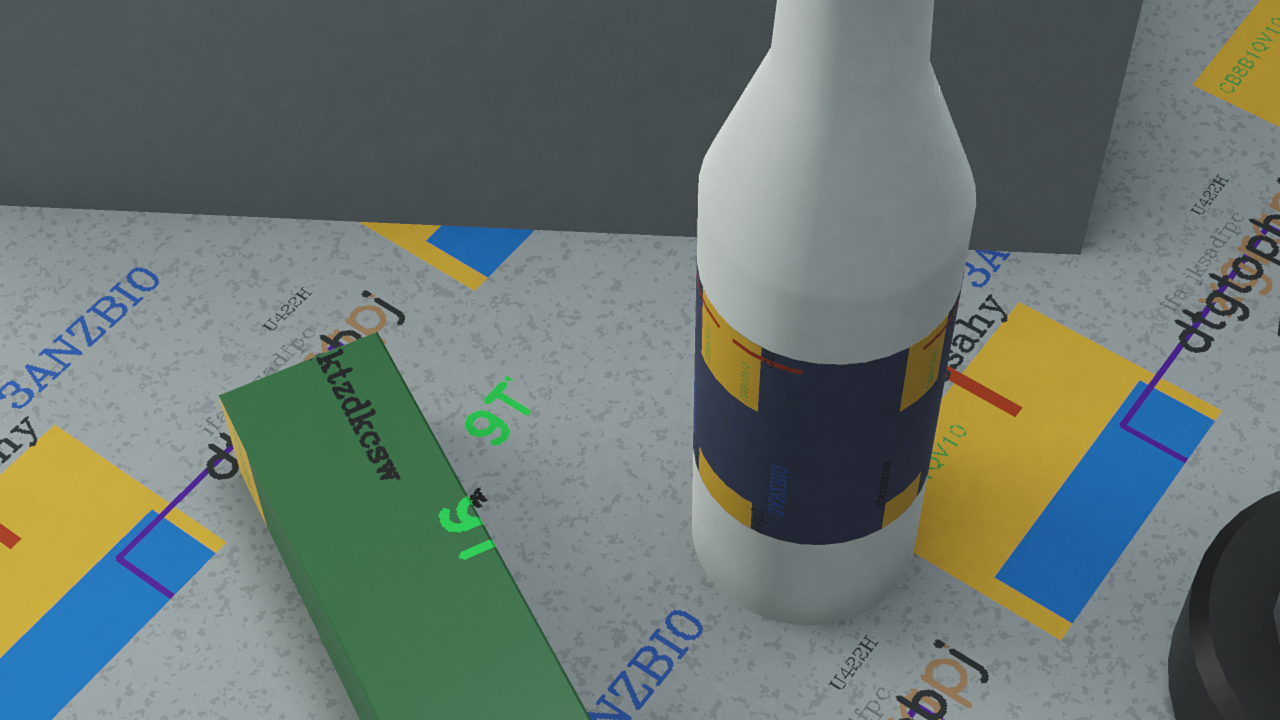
**I want to know how far the surface at x=391, y=128 is from the camera.
A. 60.8 cm
B. 15.6 cm
C. 7.9 cm
D. 30.8 cm**
A

**How far off is the surface at x=342, y=443 from whoever took this picture?
A. 26.0 cm
B. 55.0 cm**
B

**Compare the depth of the surface at x=814, y=556 and the surface at x=964, y=314; which is closer to the camera?
A. the surface at x=814, y=556
B. the surface at x=964, y=314**
A

**Depth reading at the surface at x=101, y=419?
A. 60.1 cm
B. 35.6 cm
C. 21.0 cm
D. 101.6 cm**
A

**Quick one: depth of the surface at x=340, y=401?
A. 151.5 cm
B. 91.9 cm
C. 33.8 cm
D. 55.7 cm**
D

